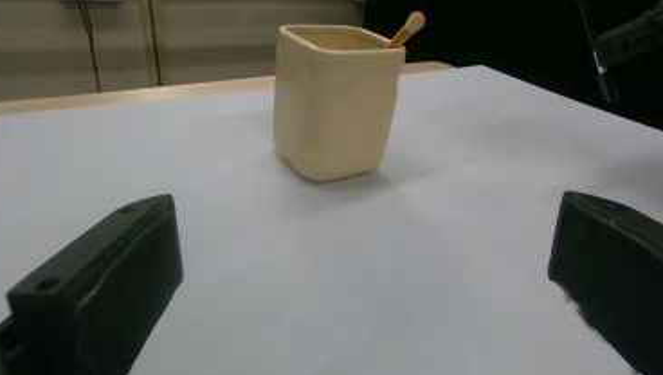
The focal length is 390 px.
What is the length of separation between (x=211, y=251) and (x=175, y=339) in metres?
0.06

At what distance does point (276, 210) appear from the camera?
0.949 feet

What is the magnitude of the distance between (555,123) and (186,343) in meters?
0.51

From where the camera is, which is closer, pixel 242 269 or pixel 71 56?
pixel 242 269

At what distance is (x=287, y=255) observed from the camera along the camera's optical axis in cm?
25.1

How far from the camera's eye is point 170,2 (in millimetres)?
1327

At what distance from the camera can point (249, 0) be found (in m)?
1.49

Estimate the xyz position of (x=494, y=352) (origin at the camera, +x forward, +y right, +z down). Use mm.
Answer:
(208, 86, 88)

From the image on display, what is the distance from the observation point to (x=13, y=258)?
22.2cm

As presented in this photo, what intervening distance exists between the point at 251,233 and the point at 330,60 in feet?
0.42

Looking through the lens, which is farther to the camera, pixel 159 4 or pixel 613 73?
pixel 159 4

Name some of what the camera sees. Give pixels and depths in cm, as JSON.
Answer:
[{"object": "wooden stick", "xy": [408, 27], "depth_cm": 28.6}]

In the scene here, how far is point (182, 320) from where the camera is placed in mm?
202

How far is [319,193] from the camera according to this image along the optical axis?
0.31 meters

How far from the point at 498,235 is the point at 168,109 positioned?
1.121ft

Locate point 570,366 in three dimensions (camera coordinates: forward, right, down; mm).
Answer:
(206, 125, 94)

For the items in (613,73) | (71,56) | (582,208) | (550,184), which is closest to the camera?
(582,208)

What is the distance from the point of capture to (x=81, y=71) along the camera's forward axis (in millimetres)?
1237
